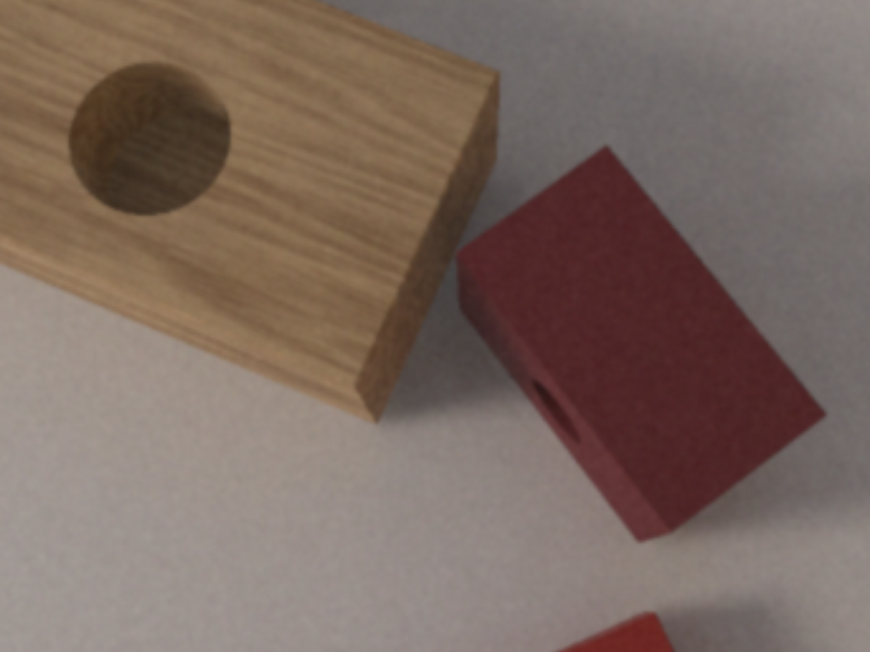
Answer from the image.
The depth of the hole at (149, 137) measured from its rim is 22 mm.
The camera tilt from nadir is 15°.
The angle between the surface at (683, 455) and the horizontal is 0°.
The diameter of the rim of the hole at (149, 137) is 31 mm.
